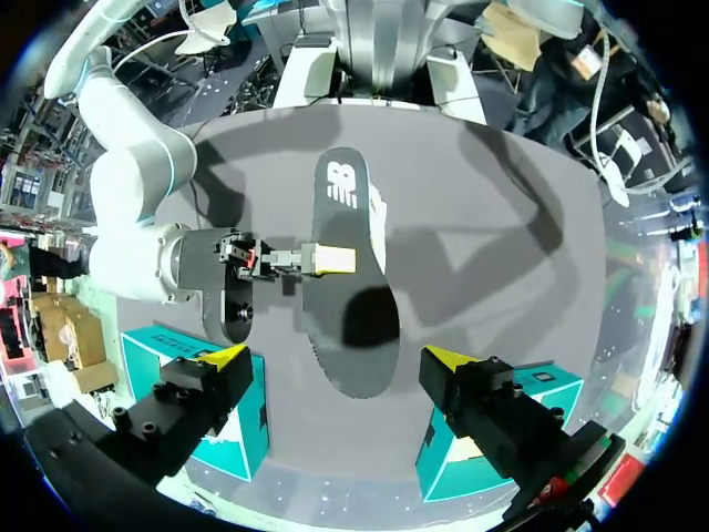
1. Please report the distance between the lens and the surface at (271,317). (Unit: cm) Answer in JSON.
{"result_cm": 47.5}
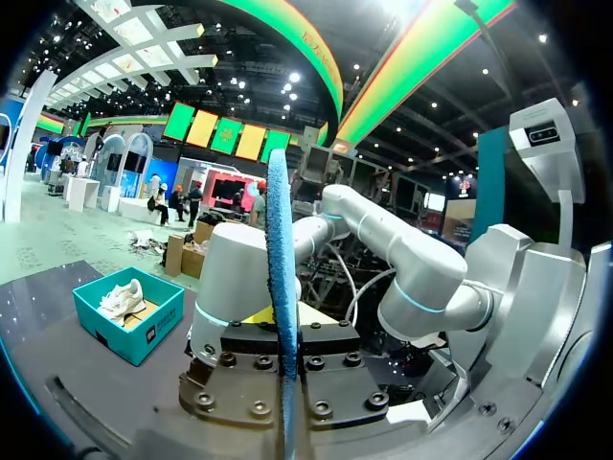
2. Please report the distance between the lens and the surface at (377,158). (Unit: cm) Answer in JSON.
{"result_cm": 683.6}
